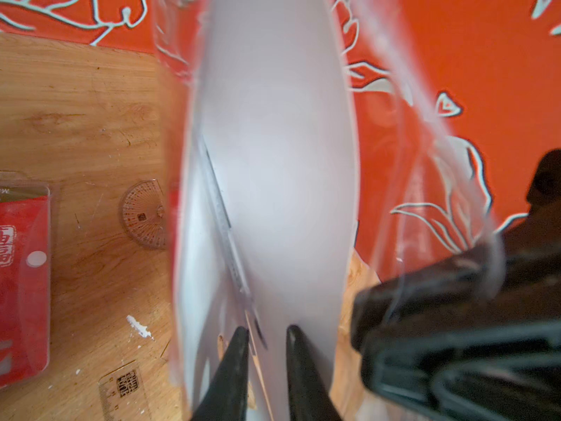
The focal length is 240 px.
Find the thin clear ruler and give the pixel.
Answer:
[223,218]

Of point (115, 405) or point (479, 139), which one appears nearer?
point (115, 405)

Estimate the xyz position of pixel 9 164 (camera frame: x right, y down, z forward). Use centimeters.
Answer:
(-28.1, -4.5, 22.4)

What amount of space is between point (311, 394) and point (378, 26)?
527mm

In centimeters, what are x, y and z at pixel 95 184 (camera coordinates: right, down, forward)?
(-21.8, -2.9, 26.2)

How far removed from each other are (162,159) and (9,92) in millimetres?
179

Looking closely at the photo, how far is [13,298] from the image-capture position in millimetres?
177

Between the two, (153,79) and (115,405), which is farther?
(153,79)

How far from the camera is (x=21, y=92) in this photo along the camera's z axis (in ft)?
0.87

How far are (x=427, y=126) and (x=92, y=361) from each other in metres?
0.54

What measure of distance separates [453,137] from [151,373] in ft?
1.69

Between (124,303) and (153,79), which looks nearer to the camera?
(124,303)

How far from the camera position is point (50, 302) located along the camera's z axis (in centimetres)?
19.3

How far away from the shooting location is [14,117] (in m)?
0.25

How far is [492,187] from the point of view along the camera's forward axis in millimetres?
402

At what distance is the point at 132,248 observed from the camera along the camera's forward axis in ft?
0.83

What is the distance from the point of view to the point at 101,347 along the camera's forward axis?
199 millimetres

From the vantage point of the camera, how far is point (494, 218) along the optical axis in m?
0.41
